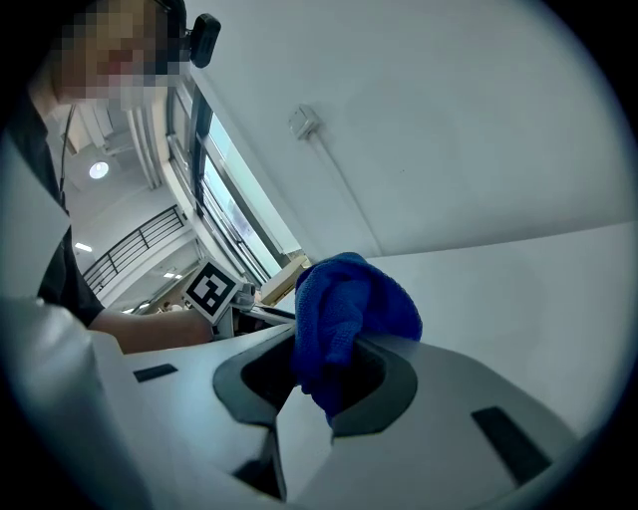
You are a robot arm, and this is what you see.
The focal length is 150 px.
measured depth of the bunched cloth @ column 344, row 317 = 8.5cm
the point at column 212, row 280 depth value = 17.5cm
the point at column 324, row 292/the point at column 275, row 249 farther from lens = the point at column 275, row 249
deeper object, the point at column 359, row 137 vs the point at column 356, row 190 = the point at column 356, row 190
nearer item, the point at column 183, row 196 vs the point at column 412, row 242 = the point at column 412, row 242
